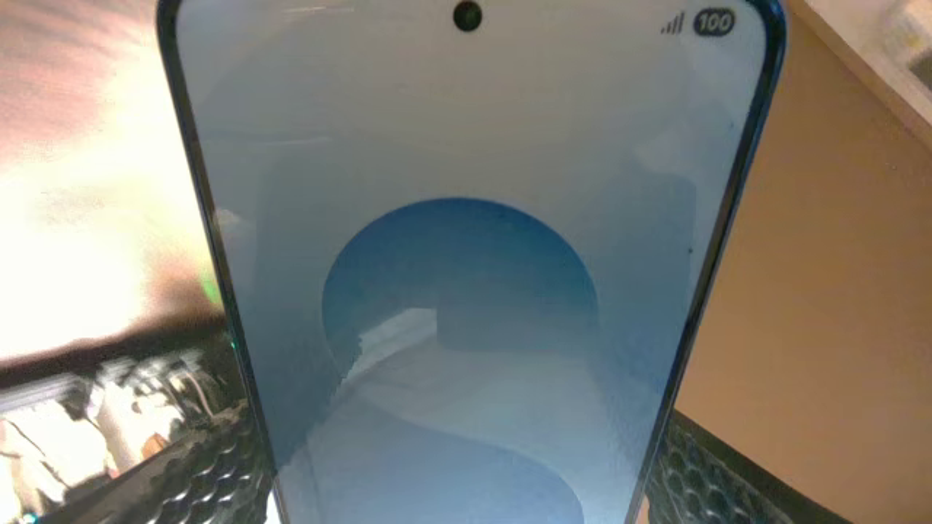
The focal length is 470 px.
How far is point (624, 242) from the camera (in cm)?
6.8
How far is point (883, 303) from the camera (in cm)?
66.8
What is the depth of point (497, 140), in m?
0.061
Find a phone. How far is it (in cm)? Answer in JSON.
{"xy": [471, 157], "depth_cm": 6.2}
